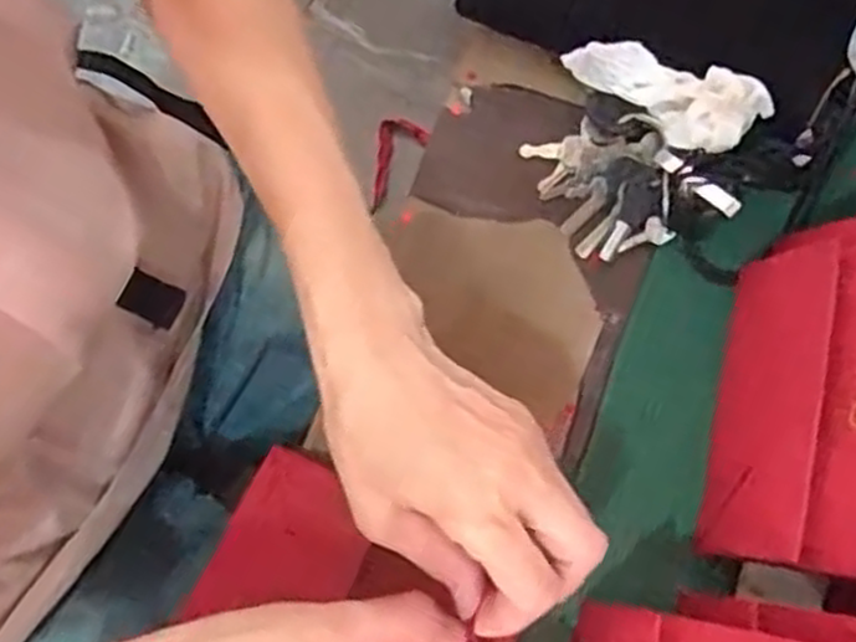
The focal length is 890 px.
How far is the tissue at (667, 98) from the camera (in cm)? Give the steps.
Edge pixels: (562, 56), (770, 118)
True span ≈ 10.8 cm
Span in pixels = √((770 − 562)² + (118 − 56)²) = 217 px
Depth = focal length × true span ÷ span in pixels = 890 × 10.8 ÷ 217 = 44.3 cm
